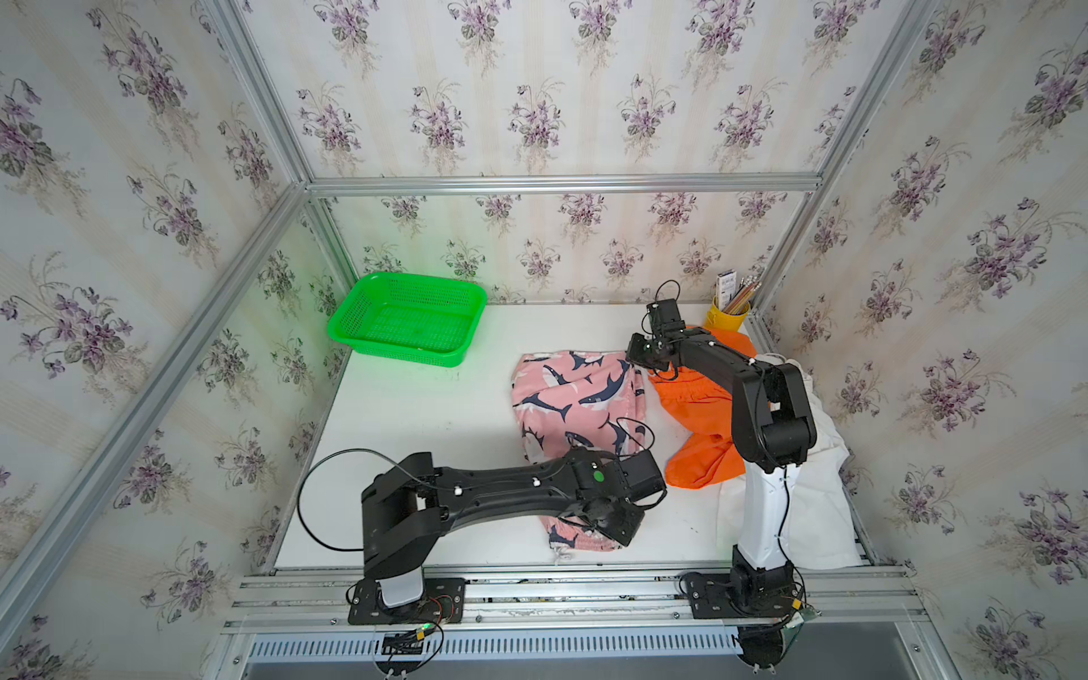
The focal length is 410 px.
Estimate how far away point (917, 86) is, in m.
0.76
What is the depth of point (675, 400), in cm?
99.5
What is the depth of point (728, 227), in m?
1.10
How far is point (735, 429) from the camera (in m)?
0.60
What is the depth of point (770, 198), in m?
1.03
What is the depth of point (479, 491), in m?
0.46
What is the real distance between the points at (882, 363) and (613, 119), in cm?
75.9
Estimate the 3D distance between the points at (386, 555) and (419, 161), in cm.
82.8
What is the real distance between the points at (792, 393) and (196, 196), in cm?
97.6
